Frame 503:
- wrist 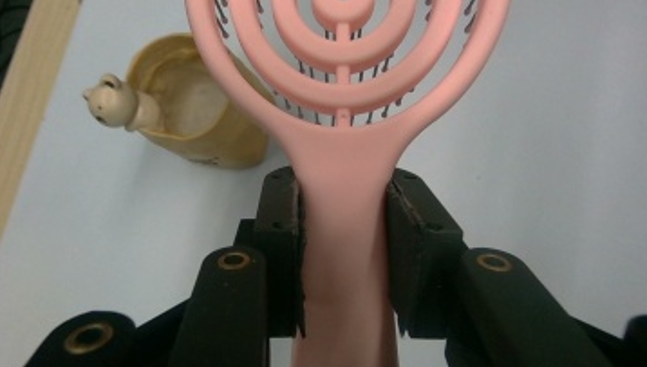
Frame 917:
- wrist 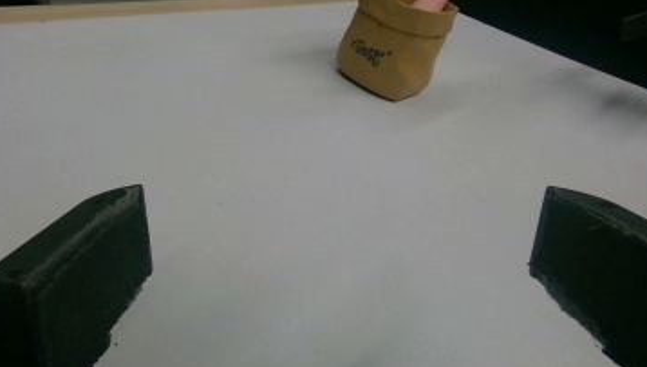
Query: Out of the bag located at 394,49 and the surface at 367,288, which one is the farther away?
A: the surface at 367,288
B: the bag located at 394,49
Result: B
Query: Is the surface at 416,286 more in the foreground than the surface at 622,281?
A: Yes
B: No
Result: B
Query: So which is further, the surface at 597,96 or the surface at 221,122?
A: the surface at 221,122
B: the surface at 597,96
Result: B
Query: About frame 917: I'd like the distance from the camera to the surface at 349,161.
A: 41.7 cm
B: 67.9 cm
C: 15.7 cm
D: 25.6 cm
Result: D
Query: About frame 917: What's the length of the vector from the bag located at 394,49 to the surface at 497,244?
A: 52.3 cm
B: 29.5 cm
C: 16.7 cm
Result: C
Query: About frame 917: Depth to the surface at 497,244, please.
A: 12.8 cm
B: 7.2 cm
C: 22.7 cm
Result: C
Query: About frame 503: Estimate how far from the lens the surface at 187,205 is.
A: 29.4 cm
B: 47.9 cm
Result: A
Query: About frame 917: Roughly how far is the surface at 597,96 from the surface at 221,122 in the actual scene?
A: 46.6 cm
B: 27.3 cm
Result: A
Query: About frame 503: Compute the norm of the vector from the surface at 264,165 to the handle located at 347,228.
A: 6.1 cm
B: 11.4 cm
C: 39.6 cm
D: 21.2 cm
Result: D
